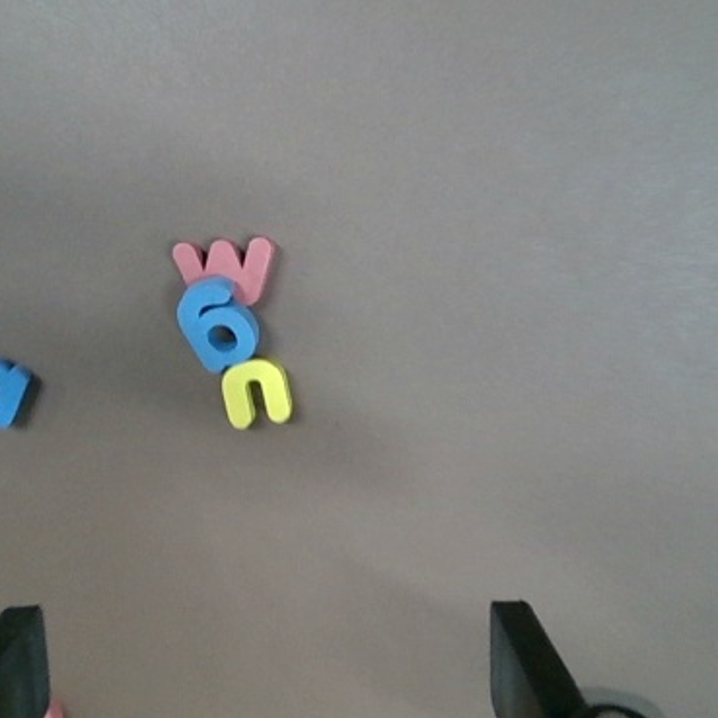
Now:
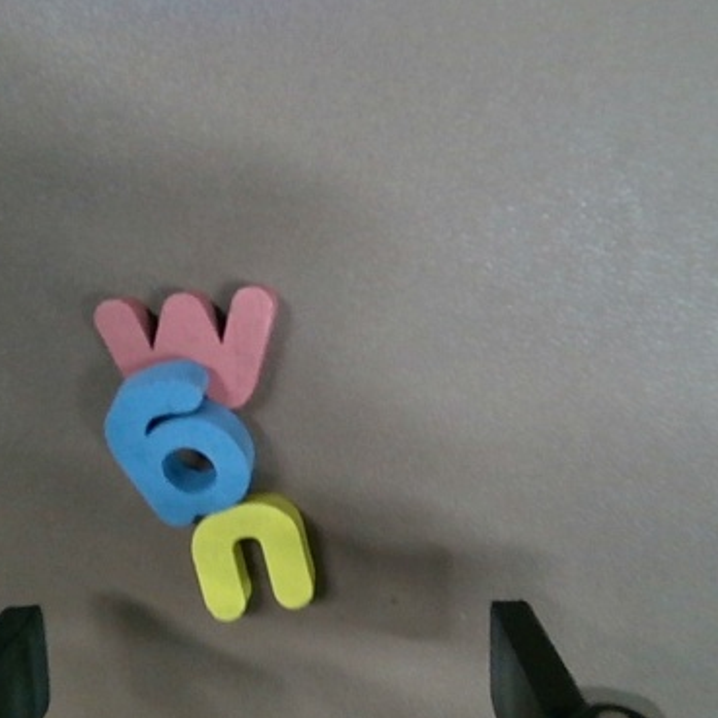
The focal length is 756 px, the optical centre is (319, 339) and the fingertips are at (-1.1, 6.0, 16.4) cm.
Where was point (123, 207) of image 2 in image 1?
[187, 191]
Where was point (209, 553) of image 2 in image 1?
[231, 388]
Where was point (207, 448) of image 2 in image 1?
[232, 326]
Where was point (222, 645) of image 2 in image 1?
[237, 445]
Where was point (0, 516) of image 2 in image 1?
[113, 366]
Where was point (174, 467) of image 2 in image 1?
[214, 337]
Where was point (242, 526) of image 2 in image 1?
[251, 373]
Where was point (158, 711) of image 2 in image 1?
[198, 484]
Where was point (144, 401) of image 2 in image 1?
[198, 298]
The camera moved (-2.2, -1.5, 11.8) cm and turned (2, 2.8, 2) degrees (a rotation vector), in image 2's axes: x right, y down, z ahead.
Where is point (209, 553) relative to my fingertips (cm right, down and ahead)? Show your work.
In image 1: (231, 388)
Lens distortion: small
Corrected for the turn = (231, 388) rotated by (-2, -2.8, -2) degrees = (195, 419)
Shift in y = 419 - 553 = -134 px
Pixels from centre = 419 - 339 = 80 px
Depth = (focal length * move down - pixels from centre * move ahead) / shift = (756 * (-1.5) - 80 * 11.8) / (-134) = (-1134 - 944) / (-134) = -2078 / (-134) = 15.5 cm
Right of the camera = (x - centre x) * depth / focal length = (209 - 319) * 15.5 / 756 = -2.3 cm
Down from the camera = (y - centre y) * depth / focal length = (553 - 339) * 15.5 / 756 = 4.4 cm
Offset = (right, down, depth) - fingertips = (-2.3, 4.4, 15.5) - (-1.1, 6.0, 16.4) = (-1.2, -1.6, -0.9) cm
If I closed now, would that point be between the fingertips? maybe
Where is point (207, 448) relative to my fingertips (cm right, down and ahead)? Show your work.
In image 1: (232, 326)
Lens distortion: small
Corrected for the turn = (232, 326) rotated by (-2, -2.8, -2) degrees = (194, 356)
Shift in y = 356 - 448 = -92 px
Pixels from centre = 356 - 339 = 17 px
Depth = (focal length * move down - pixels from centre * move ahead) / shift = (756 * (-1.5) - 17 * 11.8) / (-92) = (-1134 - 200.6) / (-92) = -1334.6 / (-92) = 14.5 cm
Right of the camera = (x - centre x) * depth / focal length = (207 - 319) * 14.5 / 756 = -2.1 cm
Down from the camera = (y - centre y) * depth / focal length = (448 - 339) * 14.5 / 756 = 2.1 cm
Offset = (right, down, depth) - fingertips = (-2.1, 2.1, 14.5) - (-1.1, 6.0, 16.4) = (-1.0, -3.9, -1.9) cm
If I closed now, would that point be between the fingertips? no
